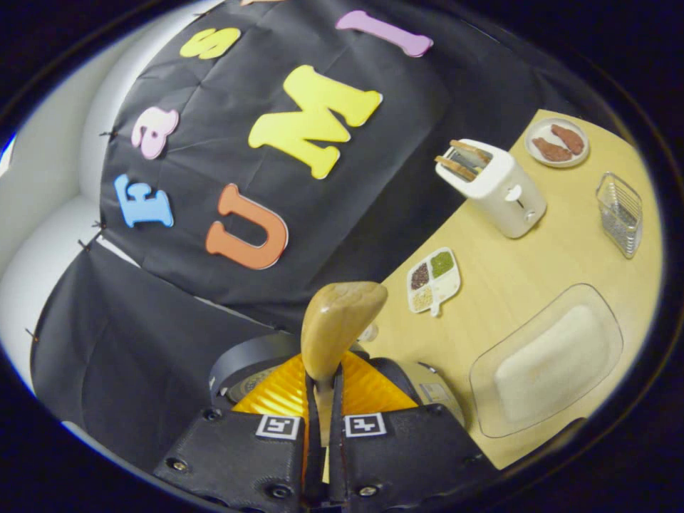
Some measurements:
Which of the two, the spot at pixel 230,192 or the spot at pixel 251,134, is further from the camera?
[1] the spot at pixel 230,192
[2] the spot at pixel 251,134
1
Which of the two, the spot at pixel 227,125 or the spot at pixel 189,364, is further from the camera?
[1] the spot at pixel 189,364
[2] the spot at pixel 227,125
1
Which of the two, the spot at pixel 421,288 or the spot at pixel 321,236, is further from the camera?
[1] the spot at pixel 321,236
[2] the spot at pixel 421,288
1
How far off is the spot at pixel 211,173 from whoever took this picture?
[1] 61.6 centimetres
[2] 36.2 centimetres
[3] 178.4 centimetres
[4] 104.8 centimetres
1
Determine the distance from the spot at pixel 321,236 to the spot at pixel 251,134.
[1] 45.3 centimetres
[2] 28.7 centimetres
1
